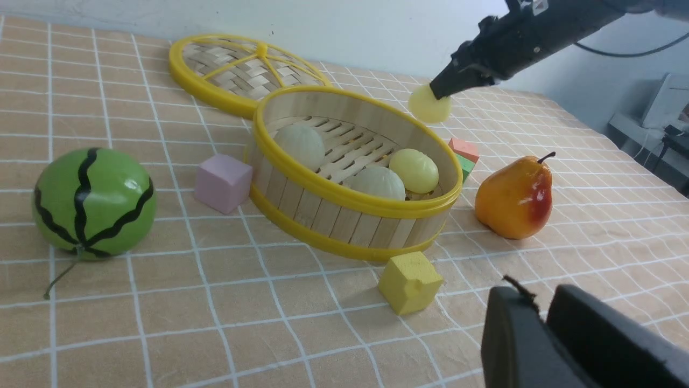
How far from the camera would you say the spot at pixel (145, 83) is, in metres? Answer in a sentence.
The distance from the camera to the spot at pixel (145, 83) is 0.556 m.
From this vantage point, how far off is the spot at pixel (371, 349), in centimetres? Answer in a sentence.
The estimated depth of the spot at pixel (371, 349) from the camera is 35.4 cm.
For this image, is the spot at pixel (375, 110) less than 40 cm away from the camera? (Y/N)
N
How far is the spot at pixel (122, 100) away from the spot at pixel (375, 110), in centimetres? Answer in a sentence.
Going straight from the spot at pixel (122, 100) to the spot at pixel (375, 110) covers 27.3 cm.
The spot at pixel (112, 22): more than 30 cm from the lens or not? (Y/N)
Y
